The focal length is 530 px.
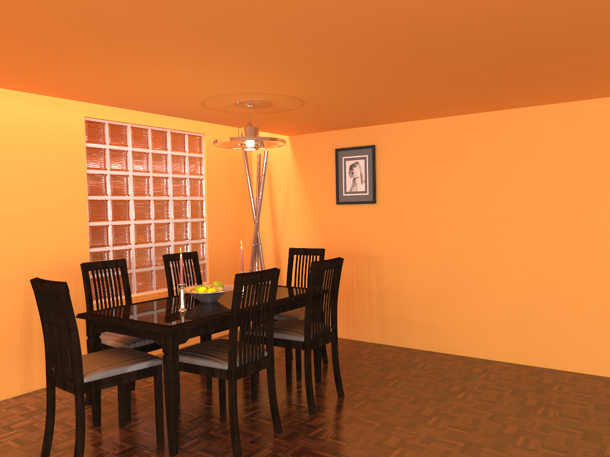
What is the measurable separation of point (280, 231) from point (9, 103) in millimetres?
2328

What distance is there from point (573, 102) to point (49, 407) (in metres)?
3.37

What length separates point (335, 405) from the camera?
2881 millimetres

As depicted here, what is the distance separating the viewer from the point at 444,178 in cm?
381

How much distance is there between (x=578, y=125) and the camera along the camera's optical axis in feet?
10.8

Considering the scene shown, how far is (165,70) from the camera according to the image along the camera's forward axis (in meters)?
2.38

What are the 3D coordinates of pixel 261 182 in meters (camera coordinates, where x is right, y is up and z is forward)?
(-0.36, 0.38, 4.39)

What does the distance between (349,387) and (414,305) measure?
1.05 metres

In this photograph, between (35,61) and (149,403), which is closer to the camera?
(35,61)

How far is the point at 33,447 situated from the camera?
8.01 feet

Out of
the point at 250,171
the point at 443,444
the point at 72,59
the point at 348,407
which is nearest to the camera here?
the point at 72,59

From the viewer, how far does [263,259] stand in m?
4.50

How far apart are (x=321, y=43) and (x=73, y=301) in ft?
7.89

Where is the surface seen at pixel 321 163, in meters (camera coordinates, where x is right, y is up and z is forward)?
(0.14, 0.54, 4.41)

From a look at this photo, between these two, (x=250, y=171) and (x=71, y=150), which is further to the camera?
(x=250, y=171)

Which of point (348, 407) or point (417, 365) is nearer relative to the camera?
point (348, 407)

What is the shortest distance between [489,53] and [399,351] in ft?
7.81

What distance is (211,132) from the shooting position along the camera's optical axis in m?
4.43

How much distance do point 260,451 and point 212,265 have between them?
228cm

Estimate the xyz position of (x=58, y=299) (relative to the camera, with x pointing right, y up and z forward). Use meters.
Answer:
(-1.02, -0.29, 2.17)

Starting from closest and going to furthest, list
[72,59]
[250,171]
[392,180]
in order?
[72,59]
[392,180]
[250,171]

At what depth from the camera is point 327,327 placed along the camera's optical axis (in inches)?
116

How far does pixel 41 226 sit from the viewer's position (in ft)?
10.7
